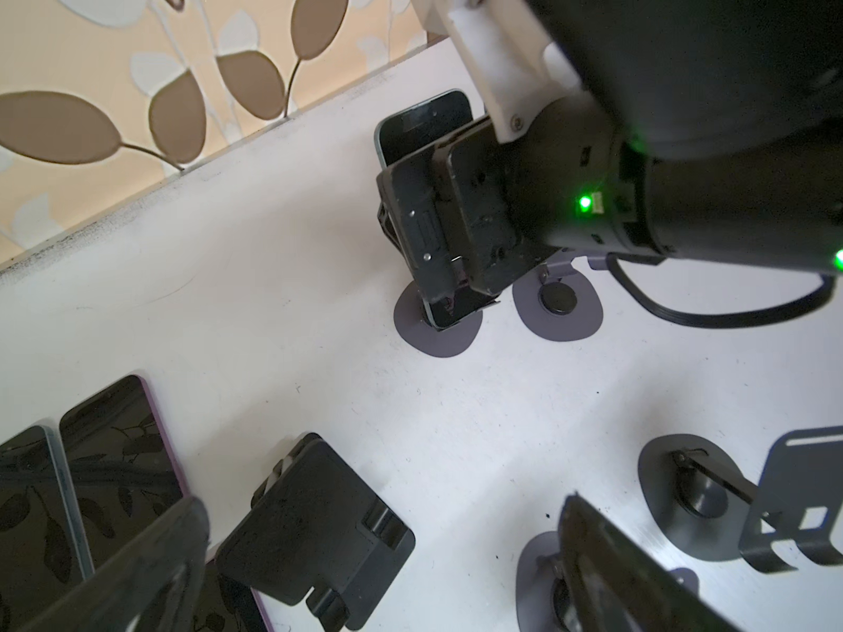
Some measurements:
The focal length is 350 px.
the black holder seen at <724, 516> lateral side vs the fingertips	right
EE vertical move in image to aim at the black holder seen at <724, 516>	down
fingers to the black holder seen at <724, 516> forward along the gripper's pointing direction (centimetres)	10.6
